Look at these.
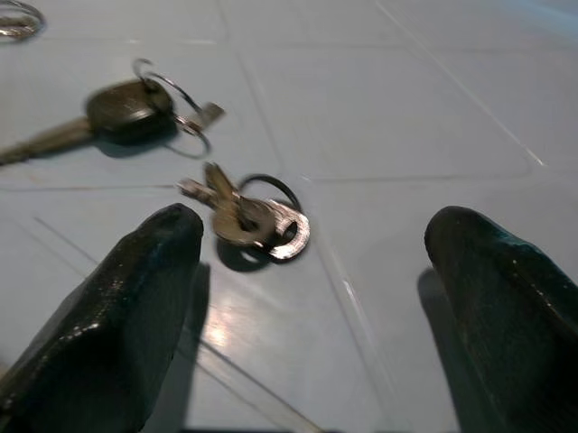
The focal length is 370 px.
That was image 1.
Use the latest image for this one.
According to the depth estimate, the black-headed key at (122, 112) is 14 centimeters from the camera.
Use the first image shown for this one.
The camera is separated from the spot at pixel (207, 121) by 15 centimeters.
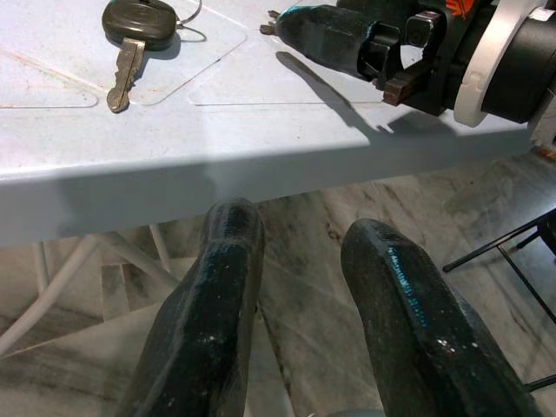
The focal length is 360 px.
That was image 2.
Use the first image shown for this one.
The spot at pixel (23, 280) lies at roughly 10 centimeters from the camera.
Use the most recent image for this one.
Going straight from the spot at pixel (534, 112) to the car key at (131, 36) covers 19 centimeters.
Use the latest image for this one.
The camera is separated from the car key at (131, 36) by 17 centimeters.
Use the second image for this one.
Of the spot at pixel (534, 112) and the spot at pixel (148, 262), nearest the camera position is the spot at pixel (534, 112).
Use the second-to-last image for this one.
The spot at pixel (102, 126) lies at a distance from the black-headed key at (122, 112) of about 1 centimeter.
